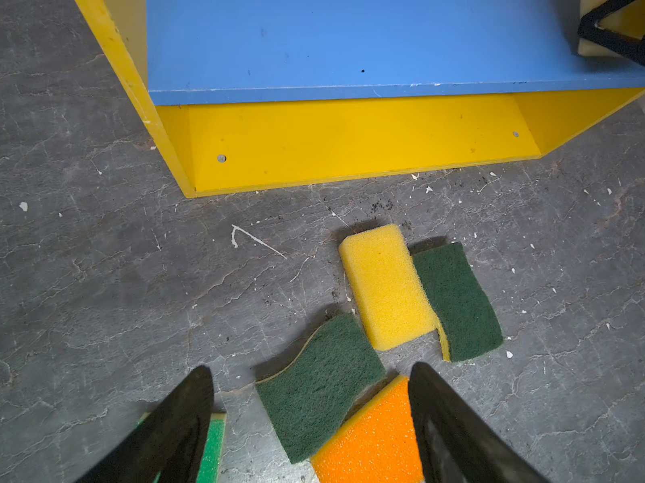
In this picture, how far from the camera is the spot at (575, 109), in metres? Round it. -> ~0.36 m.
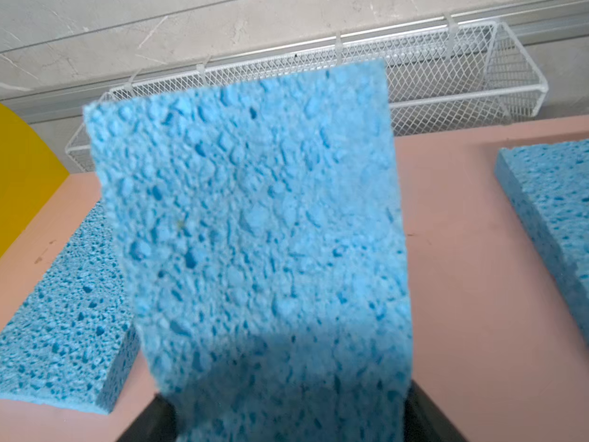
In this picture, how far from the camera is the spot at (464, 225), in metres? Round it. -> ~0.17 m.
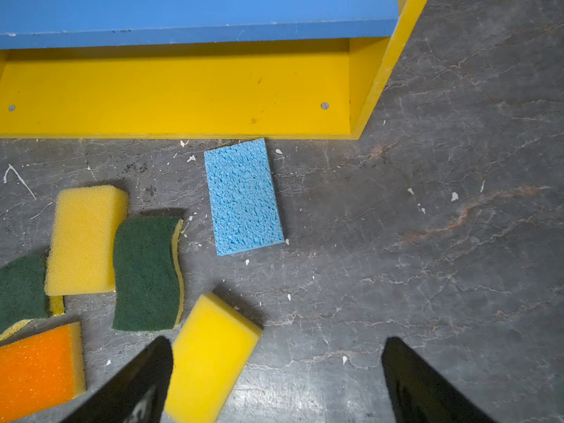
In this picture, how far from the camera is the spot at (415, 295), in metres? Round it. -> ~0.25 m.
